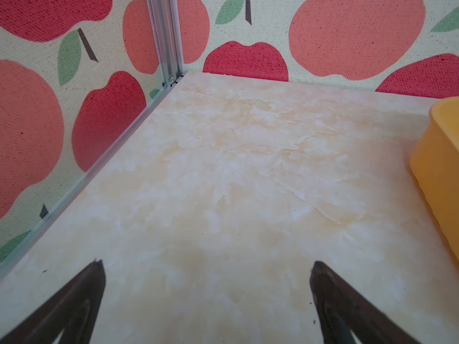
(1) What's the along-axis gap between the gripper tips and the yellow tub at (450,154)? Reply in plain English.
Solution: Approx. 9.1 cm.
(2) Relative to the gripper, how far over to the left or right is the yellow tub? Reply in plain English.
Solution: Approximately 20.3 cm to the right.
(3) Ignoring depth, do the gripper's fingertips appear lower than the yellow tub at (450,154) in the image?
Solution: Yes.
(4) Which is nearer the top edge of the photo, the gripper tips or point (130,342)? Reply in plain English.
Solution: The gripper tips are nearer the top of the photo than point (130,342).
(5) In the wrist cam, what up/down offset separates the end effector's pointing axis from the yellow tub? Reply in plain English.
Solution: A correction of 0.6 cm up.
